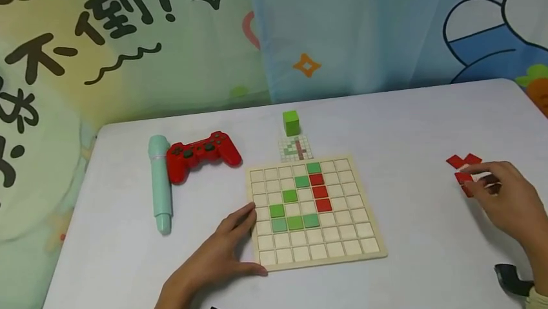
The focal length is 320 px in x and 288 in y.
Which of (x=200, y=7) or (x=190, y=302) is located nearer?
(x=190, y=302)

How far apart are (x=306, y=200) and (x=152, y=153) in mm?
335

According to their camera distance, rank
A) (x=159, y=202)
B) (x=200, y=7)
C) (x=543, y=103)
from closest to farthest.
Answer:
1. (x=200, y=7)
2. (x=159, y=202)
3. (x=543, y=103)

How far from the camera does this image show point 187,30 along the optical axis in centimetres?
59.1

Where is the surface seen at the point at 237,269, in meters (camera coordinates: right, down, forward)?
(-0.059, 0.202, 0.526)

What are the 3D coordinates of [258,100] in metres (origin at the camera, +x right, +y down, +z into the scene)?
(-0.039, -0.150, 0.790)

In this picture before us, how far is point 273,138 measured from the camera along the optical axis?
0.70 m

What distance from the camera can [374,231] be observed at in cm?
57.7

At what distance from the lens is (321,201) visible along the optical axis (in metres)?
0.61

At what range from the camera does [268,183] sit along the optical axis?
2.116ft

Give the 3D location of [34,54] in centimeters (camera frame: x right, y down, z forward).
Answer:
(-42.4, -19.5, 52.2)

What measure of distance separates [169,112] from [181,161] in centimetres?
22.4

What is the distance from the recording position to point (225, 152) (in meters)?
0.66

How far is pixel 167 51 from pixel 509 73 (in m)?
0.76

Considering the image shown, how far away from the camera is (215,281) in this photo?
1.684ft

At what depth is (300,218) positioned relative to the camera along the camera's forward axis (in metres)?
0.60

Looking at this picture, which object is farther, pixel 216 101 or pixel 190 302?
pixel 216 101

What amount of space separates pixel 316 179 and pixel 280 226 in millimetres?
125

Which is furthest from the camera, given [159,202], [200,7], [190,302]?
[159,202]

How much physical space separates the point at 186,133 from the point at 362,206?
41.4cm

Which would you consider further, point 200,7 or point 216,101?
point 216,101

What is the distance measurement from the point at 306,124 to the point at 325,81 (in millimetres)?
133

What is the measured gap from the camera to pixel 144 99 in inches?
29.32
